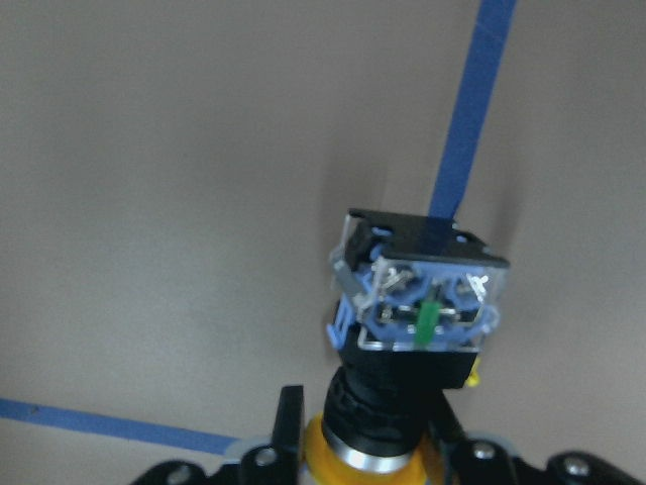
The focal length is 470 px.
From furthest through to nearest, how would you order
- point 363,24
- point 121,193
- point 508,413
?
1. point 508,413
2. point 121,193
3. point 363,24

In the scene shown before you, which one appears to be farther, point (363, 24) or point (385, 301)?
point (363, 24)

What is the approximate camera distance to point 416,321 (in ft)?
0.351

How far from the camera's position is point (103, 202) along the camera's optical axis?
0.157 meters

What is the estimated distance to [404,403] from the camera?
0.392 feet

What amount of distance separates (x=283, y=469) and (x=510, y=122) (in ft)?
0.377

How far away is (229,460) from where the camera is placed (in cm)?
18.0

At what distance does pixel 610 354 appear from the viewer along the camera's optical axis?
0.541 ft

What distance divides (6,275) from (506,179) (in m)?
0.176

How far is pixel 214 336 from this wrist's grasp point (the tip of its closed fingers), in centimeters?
5.9

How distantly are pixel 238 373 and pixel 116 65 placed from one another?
11.3 cm

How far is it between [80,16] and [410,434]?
0.499 ft

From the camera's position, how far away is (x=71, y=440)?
0.631 feet

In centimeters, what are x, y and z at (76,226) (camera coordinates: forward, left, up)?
(16.1, 8.5, 0.6)

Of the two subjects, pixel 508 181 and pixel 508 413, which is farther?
pixel 508 413

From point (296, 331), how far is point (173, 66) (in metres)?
0.097

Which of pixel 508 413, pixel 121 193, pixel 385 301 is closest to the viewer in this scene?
pixel 385 301

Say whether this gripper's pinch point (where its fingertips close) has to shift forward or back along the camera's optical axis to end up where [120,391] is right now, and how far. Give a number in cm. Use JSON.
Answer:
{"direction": "forward", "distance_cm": 2.2}

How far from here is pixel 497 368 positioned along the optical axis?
0.169m

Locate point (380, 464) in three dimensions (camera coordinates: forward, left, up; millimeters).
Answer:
(124, -15, -58)

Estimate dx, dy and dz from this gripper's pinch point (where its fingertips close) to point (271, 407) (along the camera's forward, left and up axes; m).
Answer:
(0.020, 0.033, -0.005)

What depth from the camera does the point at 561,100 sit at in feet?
0.454

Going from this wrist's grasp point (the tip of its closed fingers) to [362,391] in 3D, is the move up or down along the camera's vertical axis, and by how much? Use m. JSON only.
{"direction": "up", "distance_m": 0.020}

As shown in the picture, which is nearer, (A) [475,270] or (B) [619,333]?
(A) [475,270]

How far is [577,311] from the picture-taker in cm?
16.0

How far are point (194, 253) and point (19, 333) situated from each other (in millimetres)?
79

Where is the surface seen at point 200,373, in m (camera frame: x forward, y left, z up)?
(0.178, 0.047, -0.049)
